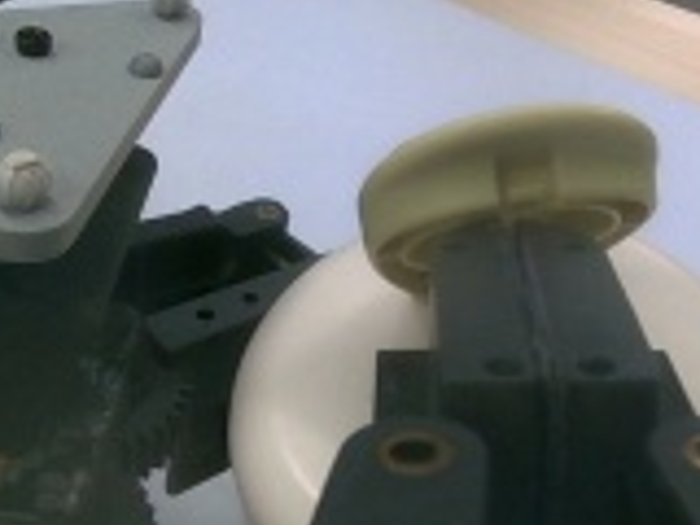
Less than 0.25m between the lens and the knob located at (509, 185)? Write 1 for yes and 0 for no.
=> 1
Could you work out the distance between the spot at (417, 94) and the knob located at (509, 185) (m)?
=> 0.286m
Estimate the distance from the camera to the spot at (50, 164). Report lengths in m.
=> 0.104m
